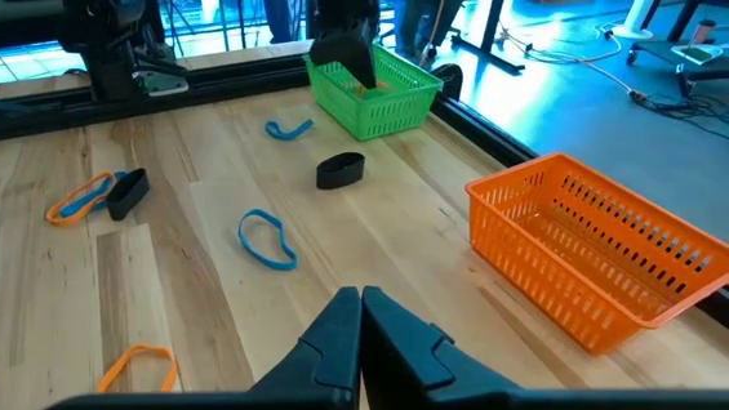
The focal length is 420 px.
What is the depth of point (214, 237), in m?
0.36
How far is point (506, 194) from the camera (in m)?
0.35
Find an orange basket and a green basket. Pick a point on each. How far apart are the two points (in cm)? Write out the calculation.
Orange basket: pixel (613, 264), depth: about 33.5 cm
Green basket: pixel (377, 111), depth: about 45.7 cm
Gap in the image plane: about 23.6 cm
Depth gap = 45.7 - 33.5 = 12.2 cm
Distance = sqrt(gap in the image plane^2 + depth gap^2) = sqrt(23.6^2 + 12.2^2) = 26.6 cm
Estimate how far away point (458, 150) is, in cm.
47.1
